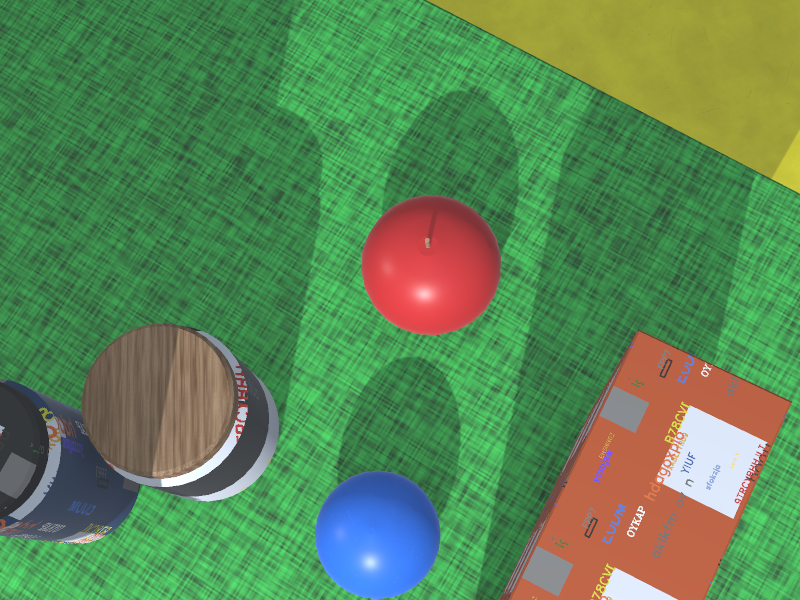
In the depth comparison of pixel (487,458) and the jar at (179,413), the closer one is the jar at (179,413).
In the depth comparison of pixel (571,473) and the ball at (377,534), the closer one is pixel (571,473).
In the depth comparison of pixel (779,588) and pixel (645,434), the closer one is pixel (645,434).
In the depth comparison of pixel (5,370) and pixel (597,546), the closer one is pixel (597,546).
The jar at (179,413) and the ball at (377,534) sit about 117 mm from each other.
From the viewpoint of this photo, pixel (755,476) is 416 mm away.
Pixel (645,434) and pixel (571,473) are 32 mm apart.
